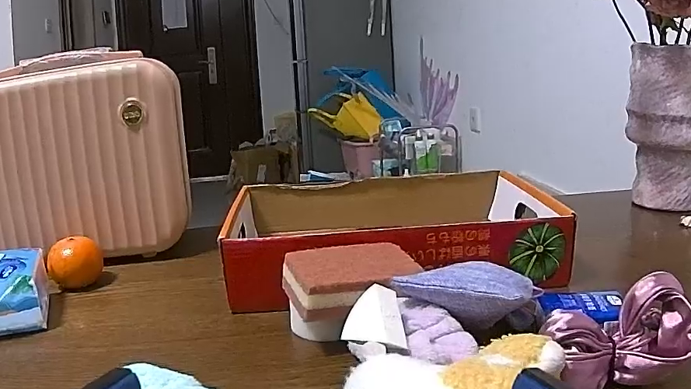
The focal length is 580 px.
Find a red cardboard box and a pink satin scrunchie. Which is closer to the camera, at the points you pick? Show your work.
Red cardboard box: at (441, 231), depth ≈ 49.7 cm
Pink satin scrunchie: at (657, 333), depth ≈ 33.9 cm
Compare the depths: 33.9 < 49.7
Closer to the camera: pink satin scrunchie
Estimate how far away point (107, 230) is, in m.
0.648
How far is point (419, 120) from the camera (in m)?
2.693
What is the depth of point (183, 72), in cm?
466.9
